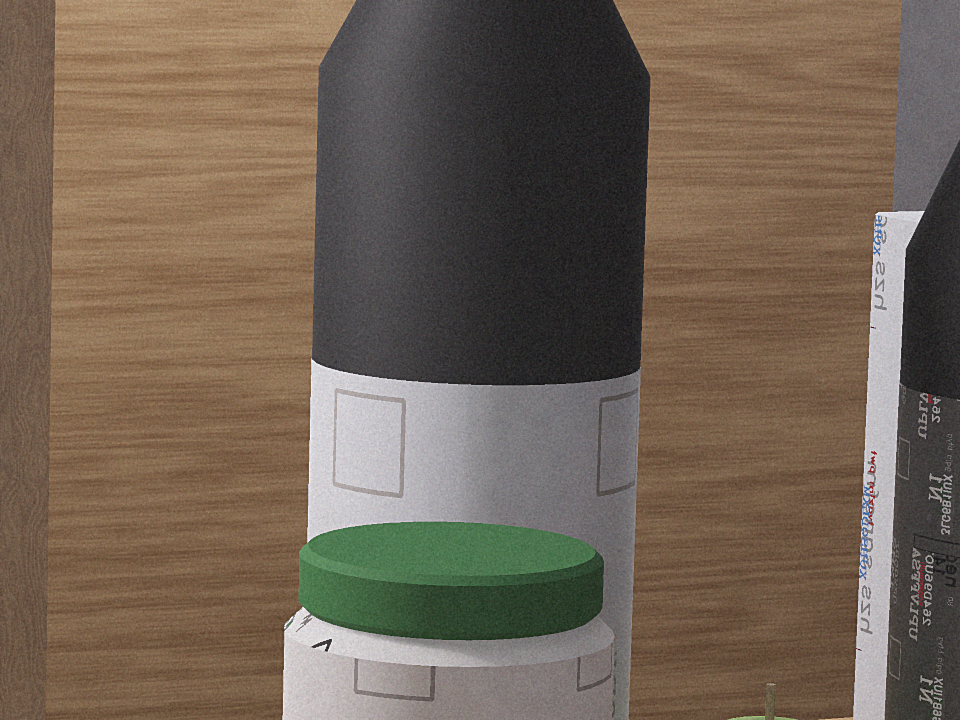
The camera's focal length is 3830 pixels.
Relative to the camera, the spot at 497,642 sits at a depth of 2.9 ft.
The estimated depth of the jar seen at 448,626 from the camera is 2.8 ft.
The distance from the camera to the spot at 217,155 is 8.1 ft.
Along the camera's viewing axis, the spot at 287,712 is 2.9 ft out.
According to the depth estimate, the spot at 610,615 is 3.3 ft from the camera.
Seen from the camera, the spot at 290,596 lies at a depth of 8.3 ft.
